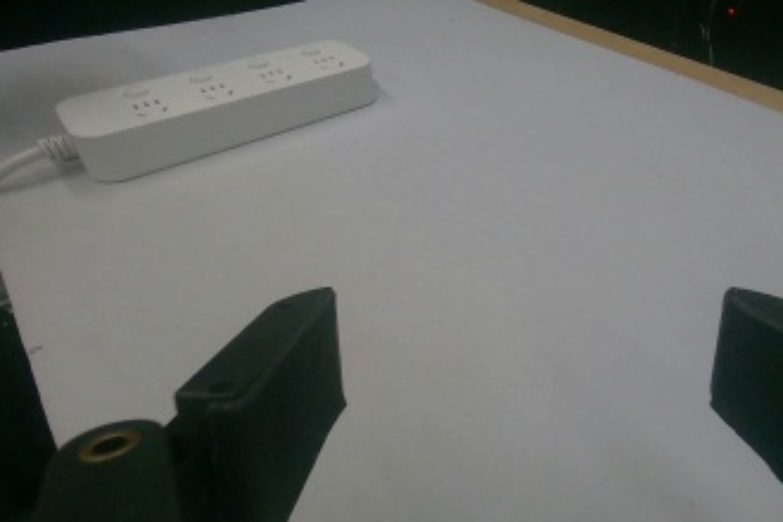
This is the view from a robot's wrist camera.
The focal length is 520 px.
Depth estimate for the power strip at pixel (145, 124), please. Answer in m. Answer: 0.310
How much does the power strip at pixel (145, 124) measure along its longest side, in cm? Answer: 19.4
